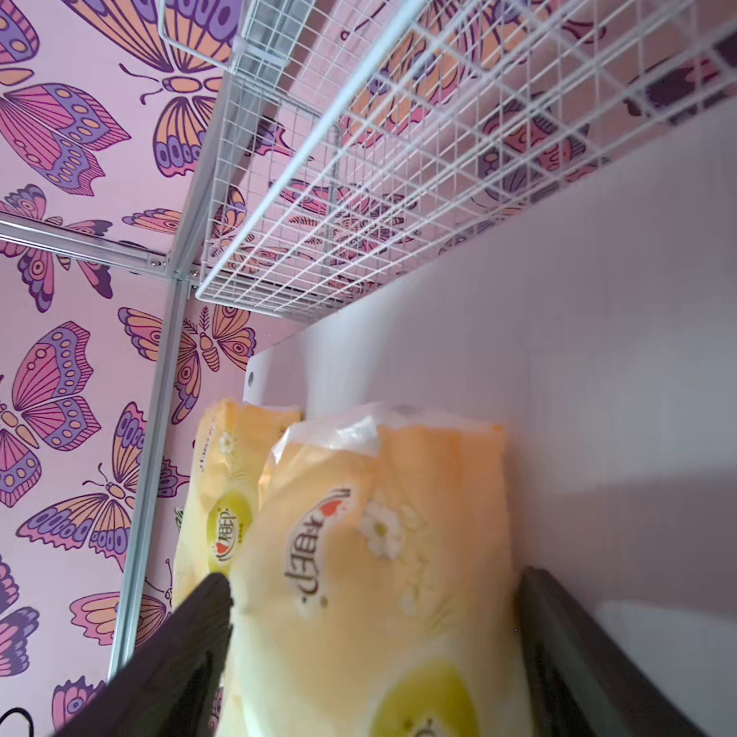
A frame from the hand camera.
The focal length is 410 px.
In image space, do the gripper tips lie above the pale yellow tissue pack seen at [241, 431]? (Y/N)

N

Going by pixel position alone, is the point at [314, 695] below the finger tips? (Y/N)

Y

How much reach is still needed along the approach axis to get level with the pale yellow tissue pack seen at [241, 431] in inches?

about 4.5 in

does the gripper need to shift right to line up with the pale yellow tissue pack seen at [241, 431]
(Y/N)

N

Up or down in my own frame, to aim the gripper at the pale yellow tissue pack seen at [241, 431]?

down

